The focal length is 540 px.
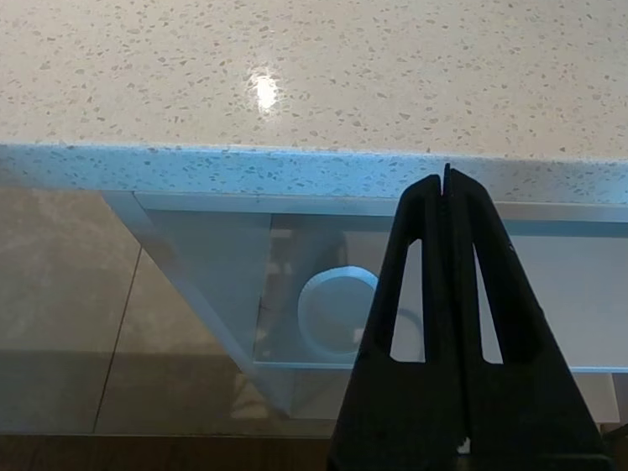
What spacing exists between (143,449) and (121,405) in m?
0.093

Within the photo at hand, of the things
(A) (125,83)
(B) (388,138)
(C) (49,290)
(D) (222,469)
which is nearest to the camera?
(B) (388,138)

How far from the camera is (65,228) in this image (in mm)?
1220

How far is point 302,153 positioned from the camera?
25.1 cm

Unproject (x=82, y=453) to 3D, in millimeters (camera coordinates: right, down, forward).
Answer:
(-406, 388, 1050)

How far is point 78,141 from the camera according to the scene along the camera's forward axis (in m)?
0.264

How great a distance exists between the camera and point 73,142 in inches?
10.39

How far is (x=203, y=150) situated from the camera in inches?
10.11

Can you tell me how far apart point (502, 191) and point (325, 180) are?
0.087 meters

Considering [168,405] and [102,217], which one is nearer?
[168,405]

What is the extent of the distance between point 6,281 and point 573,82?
120.3 cm

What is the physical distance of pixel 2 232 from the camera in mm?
1230

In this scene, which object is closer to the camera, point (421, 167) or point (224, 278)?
point (421, 167)

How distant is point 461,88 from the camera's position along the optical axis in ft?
0.851

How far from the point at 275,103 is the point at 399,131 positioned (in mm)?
61

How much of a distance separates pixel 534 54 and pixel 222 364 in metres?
0.935

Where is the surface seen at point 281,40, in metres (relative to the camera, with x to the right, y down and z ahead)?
(-0.017, -0.101, 0.283)

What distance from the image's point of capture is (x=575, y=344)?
569mm

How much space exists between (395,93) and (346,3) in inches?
2.69

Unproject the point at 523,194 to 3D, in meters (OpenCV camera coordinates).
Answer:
(0.104, -0.020, 0.256)

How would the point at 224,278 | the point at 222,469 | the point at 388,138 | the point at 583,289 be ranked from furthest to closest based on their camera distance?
1. the point at 222,469
2. the point at 583,289
3. the point at 224,278
4. the point at 388,138

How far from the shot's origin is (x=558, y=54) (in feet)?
0.866

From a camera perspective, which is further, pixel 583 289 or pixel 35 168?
pixel 583 289
